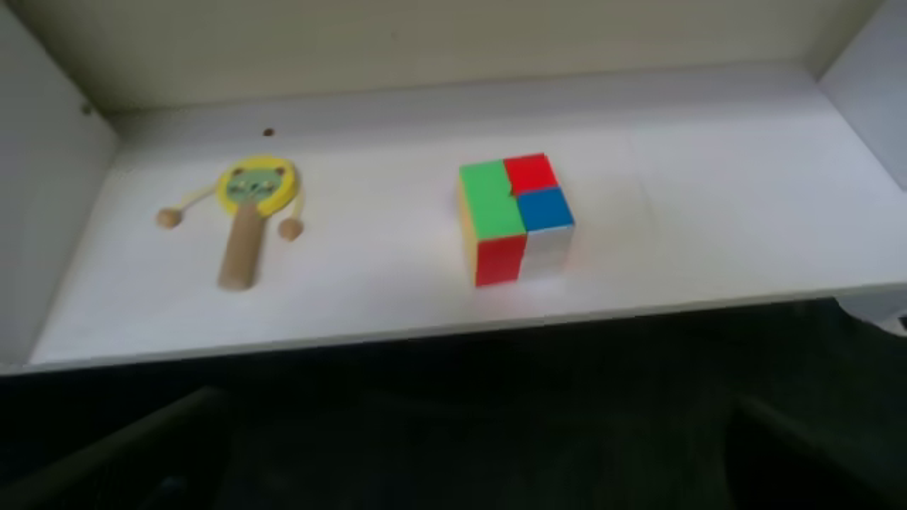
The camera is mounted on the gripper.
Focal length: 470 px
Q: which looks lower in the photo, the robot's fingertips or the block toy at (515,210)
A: the robot's fingertips
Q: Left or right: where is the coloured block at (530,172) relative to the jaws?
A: right
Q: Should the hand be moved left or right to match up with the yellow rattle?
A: left
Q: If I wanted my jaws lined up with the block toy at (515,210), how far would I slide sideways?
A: 3.0 centimeters right
